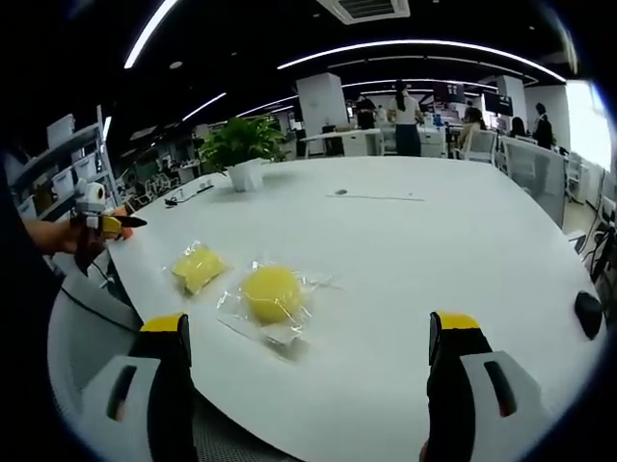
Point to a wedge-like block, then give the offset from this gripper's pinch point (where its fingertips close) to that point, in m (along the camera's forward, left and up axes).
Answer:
(197, 267), offset (0.208, 0.222, -0.018)

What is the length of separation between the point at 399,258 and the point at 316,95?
5545 mm

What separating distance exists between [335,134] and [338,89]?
98.91 inches

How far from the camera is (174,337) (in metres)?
0.069

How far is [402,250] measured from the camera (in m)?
0.340

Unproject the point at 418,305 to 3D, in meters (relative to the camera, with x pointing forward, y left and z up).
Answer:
(0.226, -0.143, -0.102)

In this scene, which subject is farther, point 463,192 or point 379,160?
point 379,160

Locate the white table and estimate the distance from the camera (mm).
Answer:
(405,250), 339 mm

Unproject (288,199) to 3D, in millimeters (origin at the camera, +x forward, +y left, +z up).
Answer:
(705, 73, 99)

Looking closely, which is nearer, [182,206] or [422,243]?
[422,243]

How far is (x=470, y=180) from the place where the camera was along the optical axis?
65.3cm

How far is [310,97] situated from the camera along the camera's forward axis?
4.666 meters

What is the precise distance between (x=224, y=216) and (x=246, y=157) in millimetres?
281

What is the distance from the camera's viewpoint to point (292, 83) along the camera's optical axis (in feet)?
15.321

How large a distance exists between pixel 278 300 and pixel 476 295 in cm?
27.9

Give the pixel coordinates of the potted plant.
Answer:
(237, 144)

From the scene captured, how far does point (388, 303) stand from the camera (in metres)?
0.243

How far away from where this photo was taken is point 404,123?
2172 millimetres

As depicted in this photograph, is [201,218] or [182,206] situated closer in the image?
[201,218]

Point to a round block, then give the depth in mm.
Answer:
[270,293], 247 mm

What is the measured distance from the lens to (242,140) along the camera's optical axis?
74.8cm
